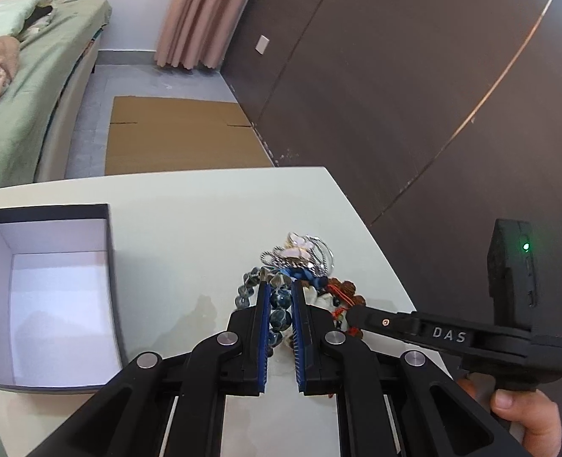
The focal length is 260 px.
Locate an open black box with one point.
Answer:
[47,299]

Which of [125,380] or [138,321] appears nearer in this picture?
[125,380]

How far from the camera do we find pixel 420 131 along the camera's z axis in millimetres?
579

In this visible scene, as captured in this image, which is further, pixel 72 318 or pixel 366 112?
pixel 366 112

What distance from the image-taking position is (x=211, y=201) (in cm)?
26.4

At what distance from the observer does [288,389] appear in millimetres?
183

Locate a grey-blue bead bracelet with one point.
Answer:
(279, 305)

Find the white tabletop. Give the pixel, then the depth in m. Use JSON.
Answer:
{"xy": [193, 223], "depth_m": 0.240}

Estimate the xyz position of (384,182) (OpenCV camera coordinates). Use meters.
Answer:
(0.295, -0.130, 0.696)

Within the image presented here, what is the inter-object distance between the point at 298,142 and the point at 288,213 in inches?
29.48

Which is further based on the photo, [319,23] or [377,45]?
[319,23]

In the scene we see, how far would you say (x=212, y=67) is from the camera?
54.87 inches

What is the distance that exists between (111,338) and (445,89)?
77.0 centimetres

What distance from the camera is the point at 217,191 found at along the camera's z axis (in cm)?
27.6

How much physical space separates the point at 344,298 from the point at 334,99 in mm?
766

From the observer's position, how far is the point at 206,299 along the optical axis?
0.202 m

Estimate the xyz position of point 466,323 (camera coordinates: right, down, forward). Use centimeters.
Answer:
(10.8, 5.6, 11.6)

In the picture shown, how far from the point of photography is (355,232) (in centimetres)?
32.9

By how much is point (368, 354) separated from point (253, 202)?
23.8cm

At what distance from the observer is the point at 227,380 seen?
0.061m
